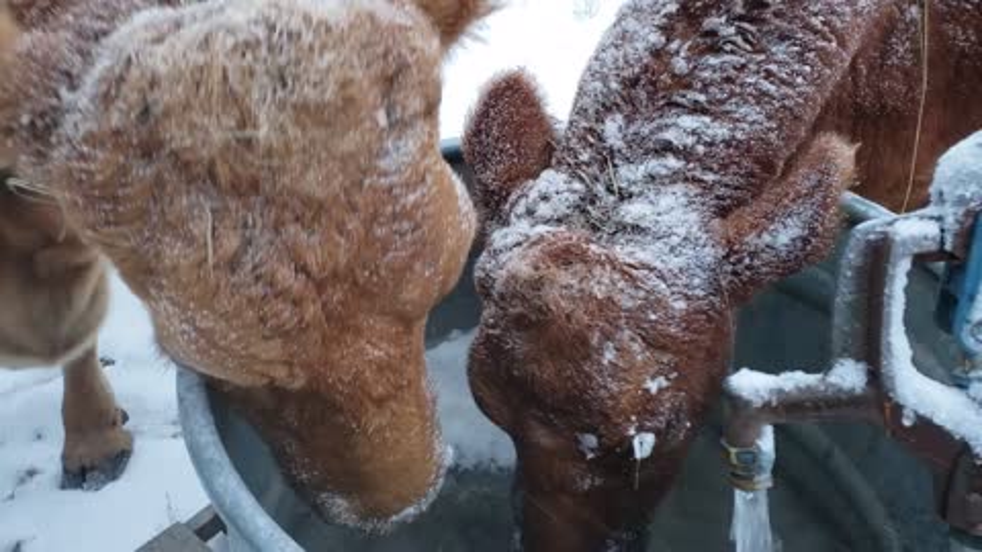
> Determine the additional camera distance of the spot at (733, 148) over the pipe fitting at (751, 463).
0.27 m
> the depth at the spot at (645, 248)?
1.71 m
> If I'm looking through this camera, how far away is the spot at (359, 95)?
1.35 m
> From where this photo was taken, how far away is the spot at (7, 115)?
1.44 m
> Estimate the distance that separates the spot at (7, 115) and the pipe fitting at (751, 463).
0.80 m
